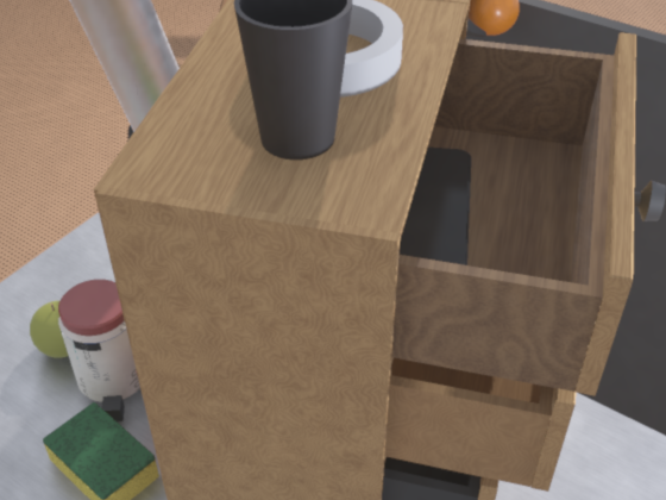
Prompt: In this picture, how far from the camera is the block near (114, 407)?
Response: 93.2 cm

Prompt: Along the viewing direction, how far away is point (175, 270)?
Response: 54.8 cm

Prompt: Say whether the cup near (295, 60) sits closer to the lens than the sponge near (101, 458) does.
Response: Yes

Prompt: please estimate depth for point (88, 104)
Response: 265.7 cm

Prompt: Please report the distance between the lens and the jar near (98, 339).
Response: 89.1 cm

